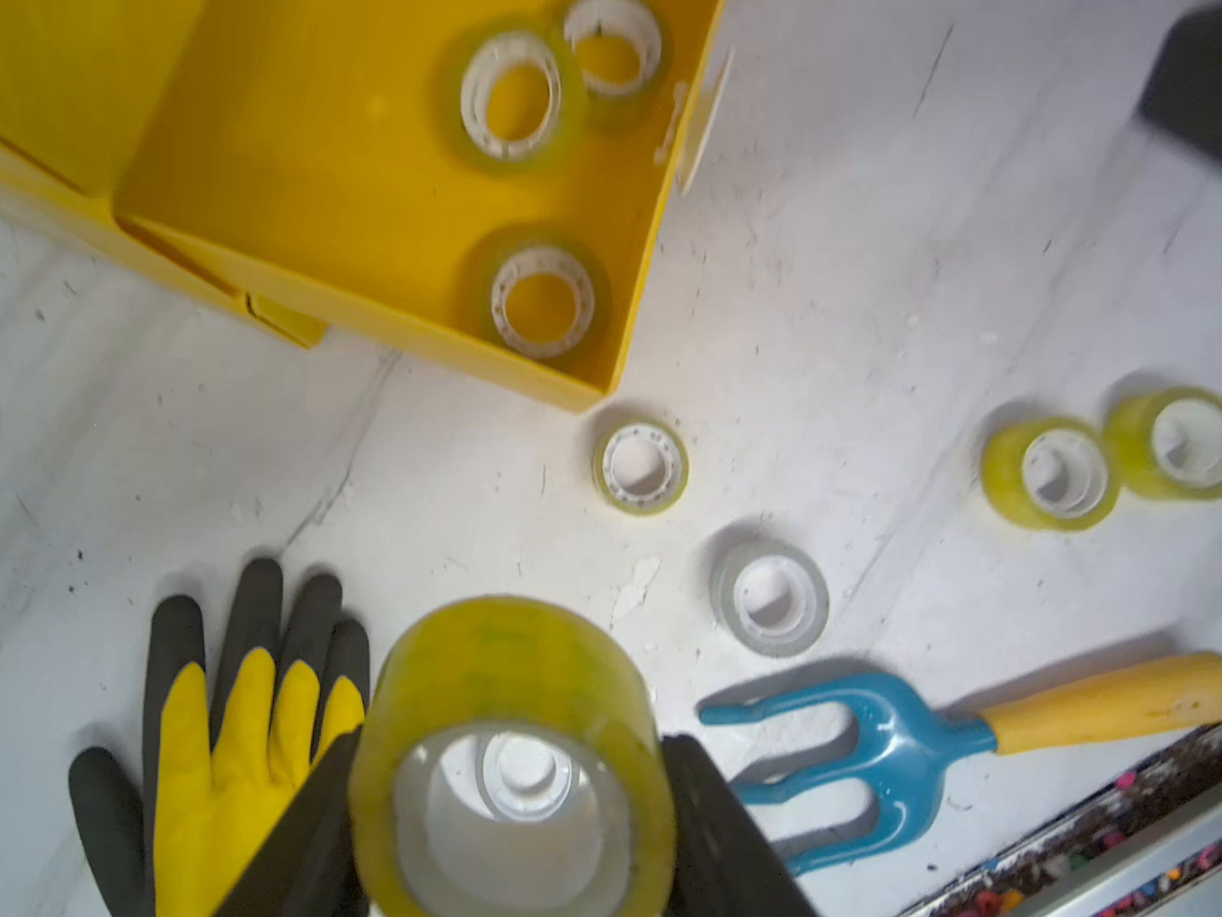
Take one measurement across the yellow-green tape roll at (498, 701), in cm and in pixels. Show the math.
True size ~ 3.7 cm
Edges: (348, 802), (662, 768)
Apparent size = sqrt((662 - 348)**2 + (802 - 768)**2) = 316 px
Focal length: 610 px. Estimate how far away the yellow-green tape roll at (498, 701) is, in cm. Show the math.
Distance from the camera = focal length * true size / apparent size = 610 * 3.7 / 316 = 7.1 cm
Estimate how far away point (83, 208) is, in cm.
15.3
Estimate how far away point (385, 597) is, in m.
0.288
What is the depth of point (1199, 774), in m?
0.271
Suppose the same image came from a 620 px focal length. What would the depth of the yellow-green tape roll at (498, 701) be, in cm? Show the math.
Distance from the camera = focal length * true size / apparent size = 620 * 3.7 / 316 = 7.3 cm
